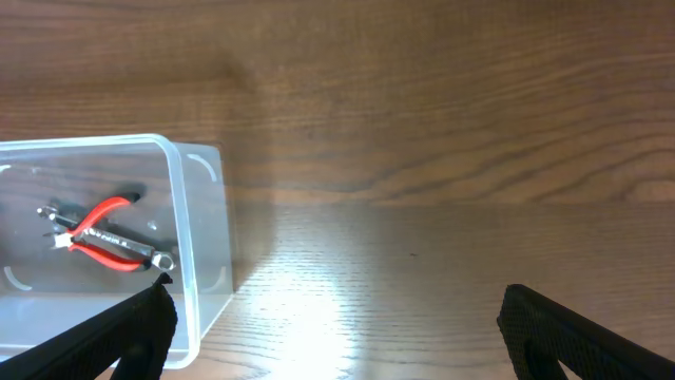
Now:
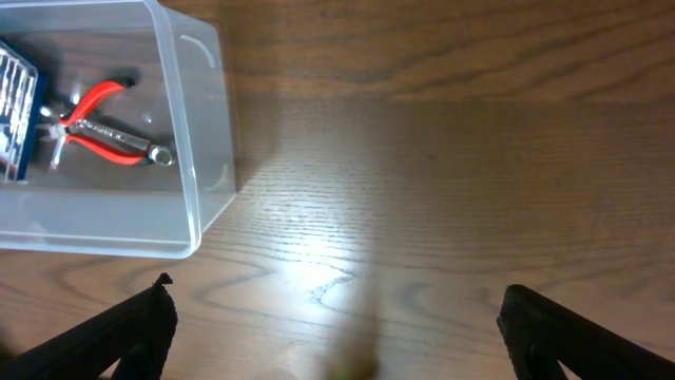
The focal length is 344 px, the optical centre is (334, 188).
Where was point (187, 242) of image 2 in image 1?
[186, 350]
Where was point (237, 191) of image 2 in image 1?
[235, 292]
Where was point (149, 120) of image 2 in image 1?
[154, 228]
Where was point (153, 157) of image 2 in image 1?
[155, 263]
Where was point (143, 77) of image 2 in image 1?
[150, 191]
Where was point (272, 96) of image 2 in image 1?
[267, 205]
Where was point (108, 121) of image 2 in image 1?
[115, 229]
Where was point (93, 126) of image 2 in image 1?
[101, 234]
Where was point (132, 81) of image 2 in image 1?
[138, 196]
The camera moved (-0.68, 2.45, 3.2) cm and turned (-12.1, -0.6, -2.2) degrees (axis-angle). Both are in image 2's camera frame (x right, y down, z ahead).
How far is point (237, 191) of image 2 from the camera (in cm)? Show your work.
Same point in image 1: (235, 292)
Lens distortion: small
Without the rotation = (235, 292) rotated by (12.1, 0.6, 2.2) degrees = (240, 213)
Shift in y = 213 − 191 = 22 px
Pixels from centre = 213 − 188 = 25 px
Depth = (focal length × move down − pixels from centre × move ahead) ÷ shift = (344 × 2.45 − 25 × 3.2) ÷ 22 = (842.8 − 80) ÷ 22 = 762.8 ÷ 22 = 34.7 cm
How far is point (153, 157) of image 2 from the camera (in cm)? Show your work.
Same point in image 1: (155, 263)
Lens distortion: small
Without the rotation = (155, 263) rotated by (12.1, 0.6, 2.2) degrees = (162, 182)
Shift in y = 182 − 157 = 25 px
Pixels from centre = 182 − 188 = -6 px
Depth = (focal length × move down − pixels from centre × move ahead) ÷ shift = (344 × 2.45 − (-6) × 3.2) ÷ 25 = (842.8 − (-19.2)) ÷ 25 = 862 ÷ 25 = 34.5 cm
